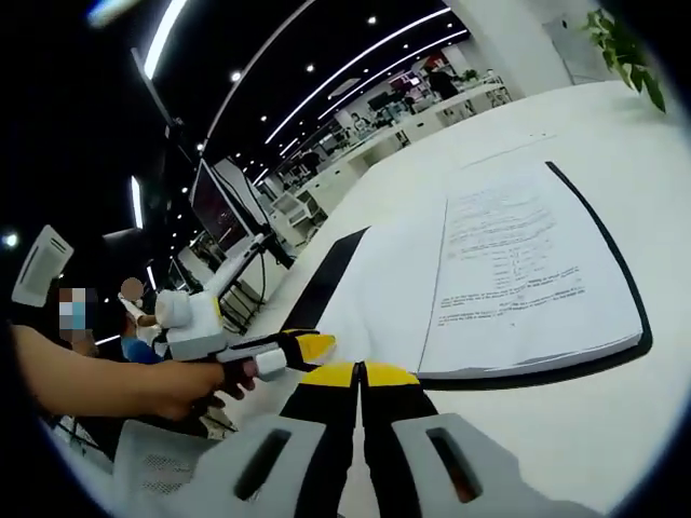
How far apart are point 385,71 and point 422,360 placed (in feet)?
23.609

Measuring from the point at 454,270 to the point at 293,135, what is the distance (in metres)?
6.193

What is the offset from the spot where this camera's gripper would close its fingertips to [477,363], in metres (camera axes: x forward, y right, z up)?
(0.008, 0.083, -0.008)

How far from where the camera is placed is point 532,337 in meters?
0.116

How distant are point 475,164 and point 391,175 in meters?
0.365

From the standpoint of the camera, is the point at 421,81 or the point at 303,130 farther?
the point at 303,130

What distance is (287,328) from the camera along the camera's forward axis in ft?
1.235

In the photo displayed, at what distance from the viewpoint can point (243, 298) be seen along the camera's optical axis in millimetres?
1839

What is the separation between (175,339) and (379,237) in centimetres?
34.7

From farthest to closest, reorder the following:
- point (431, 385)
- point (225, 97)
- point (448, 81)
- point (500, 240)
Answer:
point (448, 81) > point (225, 97) > point (500, 240) > point (431, 385)

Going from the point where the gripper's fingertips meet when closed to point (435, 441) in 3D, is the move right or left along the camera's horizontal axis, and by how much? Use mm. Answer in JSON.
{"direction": "right", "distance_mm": 20}

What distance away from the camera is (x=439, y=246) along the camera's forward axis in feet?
0.870

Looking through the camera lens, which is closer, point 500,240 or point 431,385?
point 431,385

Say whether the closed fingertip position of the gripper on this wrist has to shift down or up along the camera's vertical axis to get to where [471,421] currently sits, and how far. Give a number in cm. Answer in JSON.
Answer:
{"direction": "down", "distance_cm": 4.5}

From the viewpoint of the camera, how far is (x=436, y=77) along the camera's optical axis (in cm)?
297.0

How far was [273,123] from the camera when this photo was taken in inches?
180.90

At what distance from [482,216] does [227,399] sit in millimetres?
504

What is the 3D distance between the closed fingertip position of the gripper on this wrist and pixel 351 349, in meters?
0.113

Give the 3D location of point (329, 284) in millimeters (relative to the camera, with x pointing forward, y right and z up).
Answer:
(398, -43, -35)

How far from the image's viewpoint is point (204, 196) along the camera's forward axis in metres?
0.514

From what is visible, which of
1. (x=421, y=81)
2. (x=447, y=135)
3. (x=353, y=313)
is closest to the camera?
(x=353, y=313)

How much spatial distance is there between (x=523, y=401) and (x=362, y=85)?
7.045m

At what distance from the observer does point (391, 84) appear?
370.7 cm

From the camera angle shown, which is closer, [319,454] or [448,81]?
[319,454]

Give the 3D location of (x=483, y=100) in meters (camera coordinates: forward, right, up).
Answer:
(3.153, 2.589, 3.304)

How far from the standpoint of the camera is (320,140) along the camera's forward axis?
523.5 cm

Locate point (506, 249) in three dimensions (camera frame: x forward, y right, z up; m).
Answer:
(0.188, 0.150, 0.015)
